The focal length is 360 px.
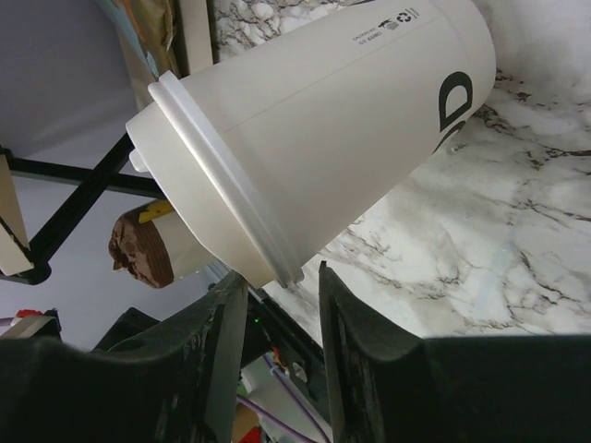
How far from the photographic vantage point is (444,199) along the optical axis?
7.79 inches

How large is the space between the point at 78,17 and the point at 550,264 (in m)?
0.567

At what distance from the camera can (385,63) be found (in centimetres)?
11.9

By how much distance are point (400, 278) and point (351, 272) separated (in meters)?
0.056

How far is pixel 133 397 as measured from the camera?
53 millimetres

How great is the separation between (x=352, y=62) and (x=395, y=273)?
17.4 centimetres

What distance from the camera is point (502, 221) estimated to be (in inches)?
6.91

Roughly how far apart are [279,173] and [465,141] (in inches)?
4.48

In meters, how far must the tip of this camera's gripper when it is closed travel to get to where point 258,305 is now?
0.394

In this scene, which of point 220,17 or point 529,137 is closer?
point 529,137

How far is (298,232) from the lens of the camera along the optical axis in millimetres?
111

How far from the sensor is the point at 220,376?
9.9cm

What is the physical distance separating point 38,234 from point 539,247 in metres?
0.425

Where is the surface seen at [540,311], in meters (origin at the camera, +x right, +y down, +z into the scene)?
(0.121, 0.044, 0.179)

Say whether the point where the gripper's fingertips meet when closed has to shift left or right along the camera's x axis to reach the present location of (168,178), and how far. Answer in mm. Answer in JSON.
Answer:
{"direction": "left", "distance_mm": 31}

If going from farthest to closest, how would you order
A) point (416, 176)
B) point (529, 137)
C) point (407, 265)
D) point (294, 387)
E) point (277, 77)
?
point (294, 387)
point (407, 265)
point (416, 176)
point (529, 137)
point (277, 77)

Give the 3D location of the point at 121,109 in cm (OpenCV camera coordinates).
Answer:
(-26.8, -17.4, 54.7)

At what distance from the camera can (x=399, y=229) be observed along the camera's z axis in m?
0.236

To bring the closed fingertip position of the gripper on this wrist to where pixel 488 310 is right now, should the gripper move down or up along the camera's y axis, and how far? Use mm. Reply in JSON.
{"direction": "down", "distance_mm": 30}

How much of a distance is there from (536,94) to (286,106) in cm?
10.5

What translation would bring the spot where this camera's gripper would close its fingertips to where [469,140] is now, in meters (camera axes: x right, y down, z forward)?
(0.088, -0.059, 0.023)

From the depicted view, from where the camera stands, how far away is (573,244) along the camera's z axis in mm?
154

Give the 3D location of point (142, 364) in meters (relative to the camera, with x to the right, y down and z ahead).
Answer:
(-0.022, 0.020, 0.052)

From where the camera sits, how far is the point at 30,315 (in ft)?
1.003

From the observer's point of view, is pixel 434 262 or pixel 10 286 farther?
pixel 10 286

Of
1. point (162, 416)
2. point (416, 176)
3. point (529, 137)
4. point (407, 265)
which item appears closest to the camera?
point (162, 416)

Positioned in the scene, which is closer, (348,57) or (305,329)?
(348,57)
